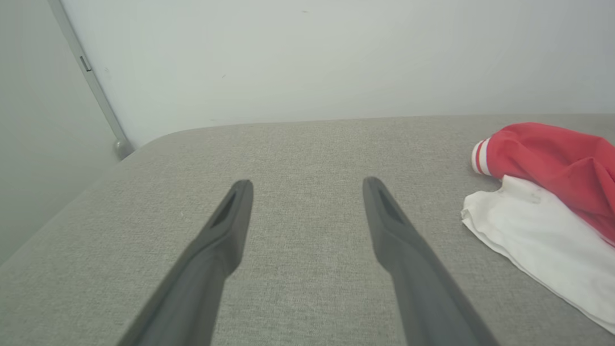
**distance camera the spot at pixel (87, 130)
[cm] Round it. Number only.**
70

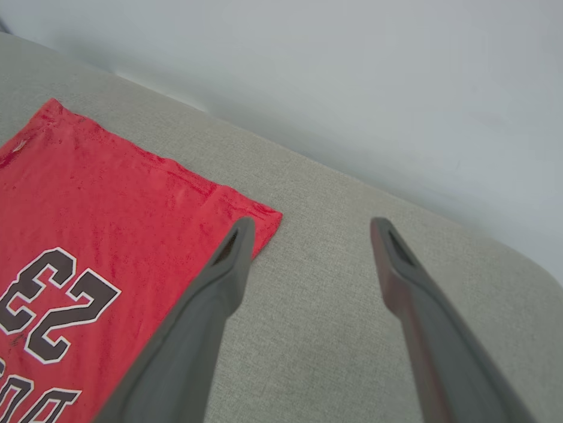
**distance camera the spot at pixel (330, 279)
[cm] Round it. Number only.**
32

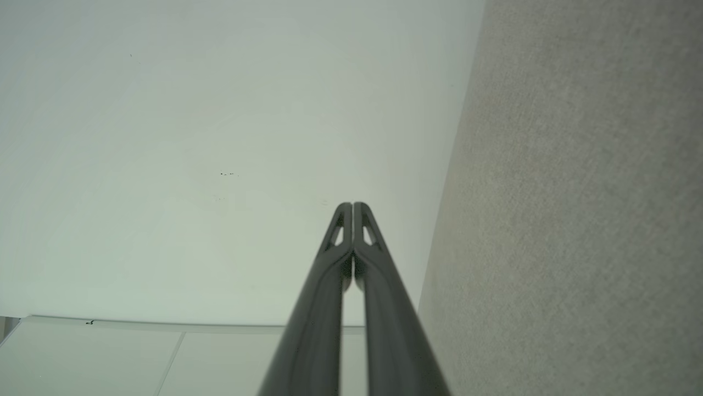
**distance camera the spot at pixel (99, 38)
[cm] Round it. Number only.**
50

